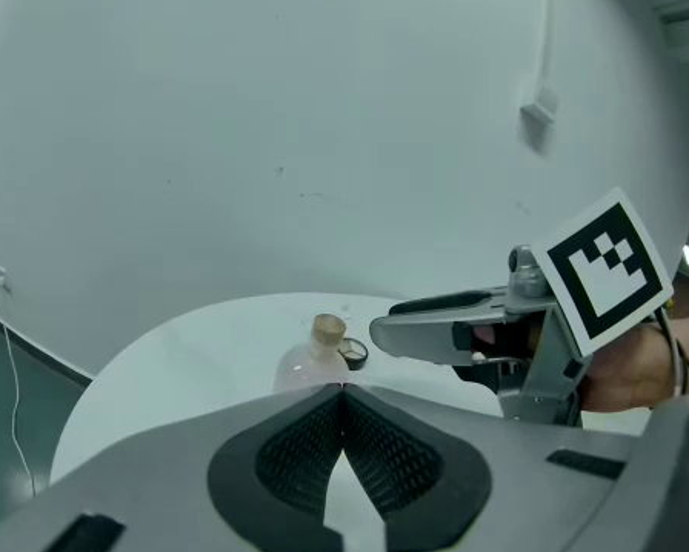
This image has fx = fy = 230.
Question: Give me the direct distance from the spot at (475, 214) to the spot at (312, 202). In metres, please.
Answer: About 0.384 m.

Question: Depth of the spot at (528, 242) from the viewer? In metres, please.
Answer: Maybe 0.550 m.

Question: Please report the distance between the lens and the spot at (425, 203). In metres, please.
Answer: Looks like 0.487 m.

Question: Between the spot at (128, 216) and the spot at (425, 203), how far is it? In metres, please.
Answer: 0.706 m or so.

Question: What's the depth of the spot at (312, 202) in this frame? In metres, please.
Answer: Depth: 0.465 m.

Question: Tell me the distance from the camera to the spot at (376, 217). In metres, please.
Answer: It's roughly 0.490 m from the lens.

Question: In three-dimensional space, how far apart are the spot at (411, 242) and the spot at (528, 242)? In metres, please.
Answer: I'd say 0.360 m.

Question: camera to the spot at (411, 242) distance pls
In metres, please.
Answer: 0.522 m, roughly.

